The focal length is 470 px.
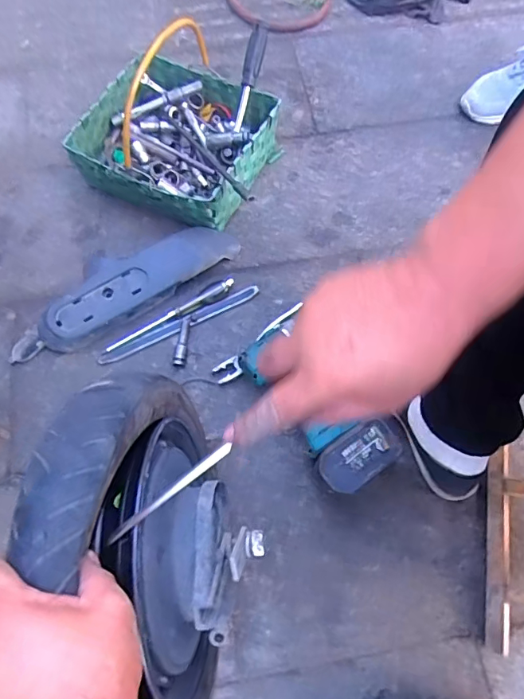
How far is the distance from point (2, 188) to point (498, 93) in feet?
3.384

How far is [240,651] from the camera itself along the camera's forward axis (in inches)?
23.89

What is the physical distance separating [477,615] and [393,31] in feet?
4.038

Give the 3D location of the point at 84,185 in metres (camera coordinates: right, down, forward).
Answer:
(-0.350, -0.323, 0.918)

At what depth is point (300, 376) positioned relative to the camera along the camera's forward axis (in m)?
0.301

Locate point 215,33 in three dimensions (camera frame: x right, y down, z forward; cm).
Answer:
(-11.0, -74.6, 110.2)

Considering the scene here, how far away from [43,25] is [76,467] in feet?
3.978

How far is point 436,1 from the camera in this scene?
1.154 metres

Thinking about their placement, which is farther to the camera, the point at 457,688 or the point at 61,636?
the point at 457,688

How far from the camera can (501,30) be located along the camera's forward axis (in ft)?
3.737

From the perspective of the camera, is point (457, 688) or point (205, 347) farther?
point (205, 347)

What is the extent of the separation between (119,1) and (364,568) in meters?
1.370

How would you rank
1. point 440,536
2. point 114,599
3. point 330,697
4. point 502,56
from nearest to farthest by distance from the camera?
point 114,599 → point 330,697 → point 440,536 → point 502,56

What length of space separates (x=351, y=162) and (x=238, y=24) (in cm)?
48.8

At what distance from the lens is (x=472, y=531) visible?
66.2cm

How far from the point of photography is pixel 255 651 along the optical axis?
0.604m

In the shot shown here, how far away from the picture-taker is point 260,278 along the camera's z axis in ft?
2.738

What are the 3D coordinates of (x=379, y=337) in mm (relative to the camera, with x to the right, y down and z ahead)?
(69, -7, 274)

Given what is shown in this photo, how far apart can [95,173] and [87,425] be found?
2.061ft

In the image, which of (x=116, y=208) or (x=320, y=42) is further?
(x=320, y=42)

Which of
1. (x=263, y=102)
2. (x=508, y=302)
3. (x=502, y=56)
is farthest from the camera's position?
(x=502, y=56)

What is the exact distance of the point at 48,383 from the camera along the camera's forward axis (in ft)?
2.491

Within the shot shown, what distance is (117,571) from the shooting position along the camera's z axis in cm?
36.8
